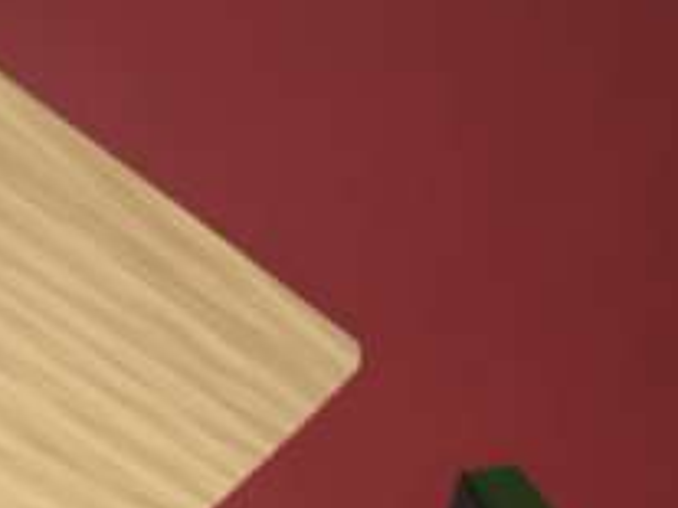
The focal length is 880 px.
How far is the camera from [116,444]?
0.335 metres

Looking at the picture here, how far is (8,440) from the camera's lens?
32.1 centimetres

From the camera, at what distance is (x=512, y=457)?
0.399 m

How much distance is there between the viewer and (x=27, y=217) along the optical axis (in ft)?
0.939
